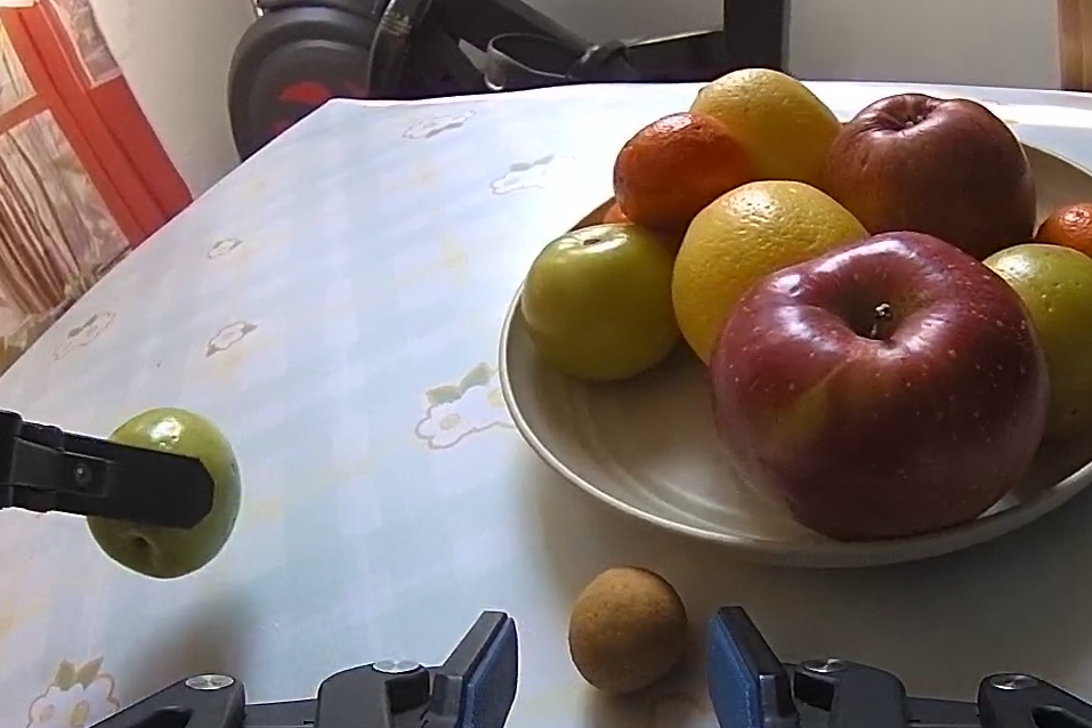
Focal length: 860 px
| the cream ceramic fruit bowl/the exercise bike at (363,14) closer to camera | the cream ceramic fruit bowl |
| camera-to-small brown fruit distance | 6.8 inches |
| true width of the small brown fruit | 1.0 inches |
